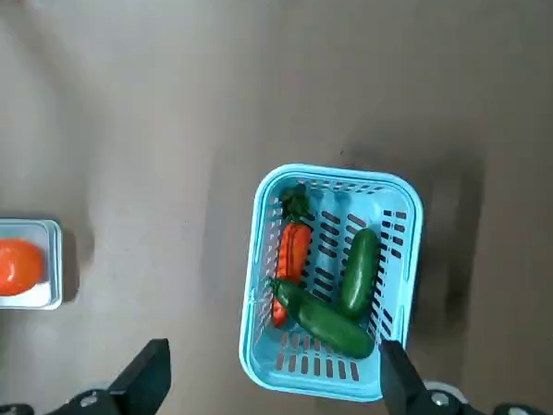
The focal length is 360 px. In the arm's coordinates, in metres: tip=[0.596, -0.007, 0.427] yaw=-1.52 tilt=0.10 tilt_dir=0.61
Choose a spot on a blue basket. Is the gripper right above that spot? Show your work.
Blue basket: pixel (284, 360)
Where the gripper would land: (306, 246)
Error right in the image ≈ -0.029 m
Error up in the image ≈ -0.149 m
Image right, in the arm's axes = (cos(yaw), sin(yaw)) = (cos(-1.52), sin(-1.52)) = (0.051, -0.999)
Image up, in the arm's axes = (-sin(yaw), cos(yaw)) = (0.999, 0.051)
Move = error right × image right + error up × image up = -0.029 × (0.051, -0.999) + (-0.149) × (0.999, 0.051) = (-0.150, 0.021) m
Goal = tip + move = (0.596, -0.007) + (-0.150, 0.021) = (0.446, 0.014) m
Length of the move = √((-0.150)² + 0.021²) = 0.151 m
Lined up (within 0.02 m)? 0.151 ≥ 0.02, so no
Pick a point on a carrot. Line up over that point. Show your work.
Carrot: pixel (297, 234)
Where the gripper would land: (306, 246)
Error right in the image ≈ -0.013 m
Error up in the image ≈ 0.019 m
Image right, in the arm's axes = (cos(yaw), sin(yaw)) = (cos(-1.52), sin(-1.52)) = (0.051, -0.999)
Image up, in the arm's axes = (-sin(yaw), cos(yaw)) = (0.999, 0.051)
Move = error right × image right + error up × image up = -0.013 × (0.051, -0.999) + 0.019 × (0.999, 0.051) = (0.018, 0.014) m
Goal = tip + move = (0.596, -0.007) + (0.018, 0.014) = (0.614, 0.007) m
Length of the move = √(0.018² + 0.014²) = 0.023 m
Lined up before the move (within 0.02 m)? 0.023 ≥ 0.02, so no
